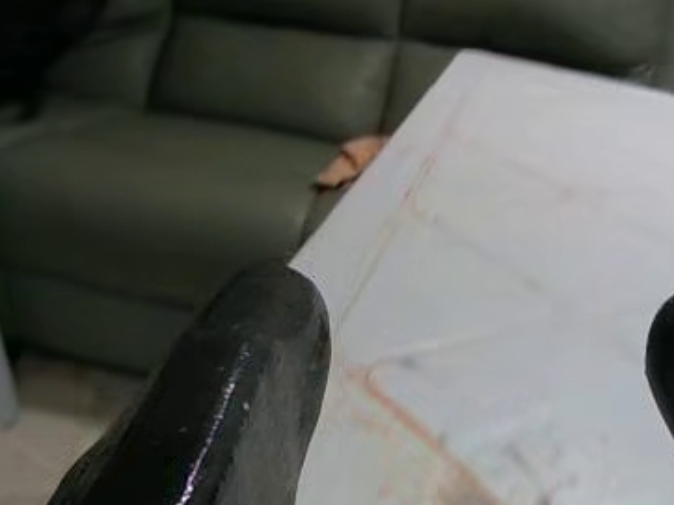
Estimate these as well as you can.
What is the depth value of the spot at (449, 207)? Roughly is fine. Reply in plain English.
About 0.42 m from the camera.
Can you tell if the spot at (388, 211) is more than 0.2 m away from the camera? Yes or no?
Yes
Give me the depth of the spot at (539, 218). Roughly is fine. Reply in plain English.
Looks like 0.42 m.
